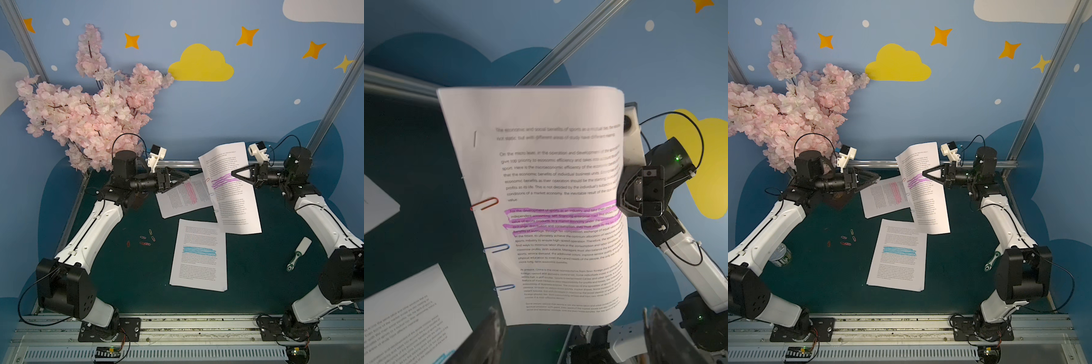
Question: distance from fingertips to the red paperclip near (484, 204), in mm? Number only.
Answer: 159

